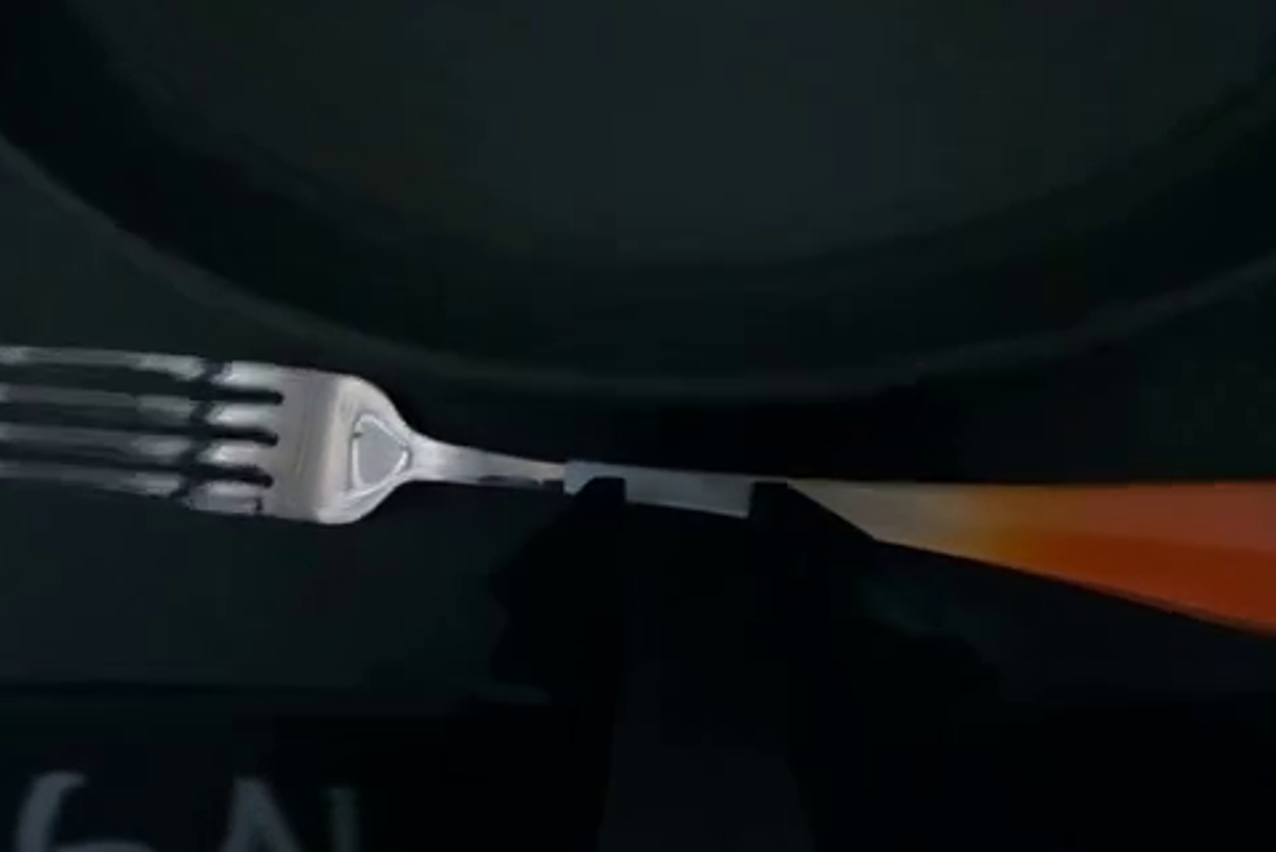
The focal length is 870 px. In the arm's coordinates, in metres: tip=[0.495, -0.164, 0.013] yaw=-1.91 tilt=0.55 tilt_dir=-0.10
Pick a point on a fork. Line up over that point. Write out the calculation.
Fork: pixel (671, 484)
Spot straight below the gripper: (703, 530)
Error right in the image ≈ -0.004 m
Error up in the image ≈ 0.006 m
Image right, in the arm's axes = (cos(yaw), sin(yaw)) = (cos(-1.91), sin(-1.91)) = (-0.333, -0.943)
Image up, in the arm's axes = (-sin(yaw), cos(yaw)) = (0.943, -0.333)
Move = error right × image right + error up × image up = -0.004 × (-0.333, -0.943) + 0.006 × (0.943, -0.333) = (0.007, 0.002) m
New position = tip + move = (0.495, -0.164) + (0.007, 0.002) = (0.502, -0.162) m
Distance to move = √(0.007² + 0.002²) = 0.007 m
Lined up before the move (within 0.02 m)? 0.007 < 0.02, so yes
